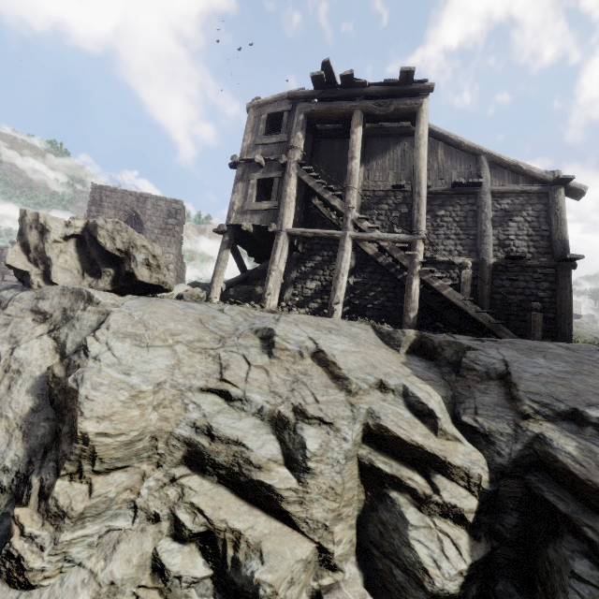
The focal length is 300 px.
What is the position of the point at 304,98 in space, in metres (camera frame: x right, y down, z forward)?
(0.20, -7.72, 11.52)

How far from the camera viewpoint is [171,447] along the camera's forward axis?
456 centimetres

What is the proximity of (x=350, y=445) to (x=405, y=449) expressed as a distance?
969 millimetres

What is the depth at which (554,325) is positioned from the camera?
10.4 metres

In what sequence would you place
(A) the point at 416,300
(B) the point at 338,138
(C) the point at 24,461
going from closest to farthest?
(C) the point at 24,461
(A) the point at 416,300
(B) the point at 338,138

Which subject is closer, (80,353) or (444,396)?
(80,353)

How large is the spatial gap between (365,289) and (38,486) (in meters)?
10.5

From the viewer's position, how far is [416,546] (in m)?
4.30

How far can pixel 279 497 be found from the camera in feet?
14.1

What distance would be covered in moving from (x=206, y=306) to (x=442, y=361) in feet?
19.9

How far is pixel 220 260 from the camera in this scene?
11.3m

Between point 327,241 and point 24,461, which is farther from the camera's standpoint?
point 327,241

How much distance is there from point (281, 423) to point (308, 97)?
1177cm

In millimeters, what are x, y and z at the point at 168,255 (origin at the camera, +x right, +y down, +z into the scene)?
(-9359, -3187, 21469)

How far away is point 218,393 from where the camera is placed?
5.18m

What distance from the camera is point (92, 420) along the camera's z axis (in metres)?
3.97

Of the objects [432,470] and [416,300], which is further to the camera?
[416,300]

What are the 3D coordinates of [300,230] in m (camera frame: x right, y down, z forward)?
(0.05, -2.45, 10.66)

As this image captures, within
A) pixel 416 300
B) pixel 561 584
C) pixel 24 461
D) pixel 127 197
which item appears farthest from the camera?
pixel 127 197

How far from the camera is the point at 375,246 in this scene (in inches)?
483

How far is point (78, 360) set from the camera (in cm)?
478

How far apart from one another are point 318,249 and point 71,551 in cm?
1110

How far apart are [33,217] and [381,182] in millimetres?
11744
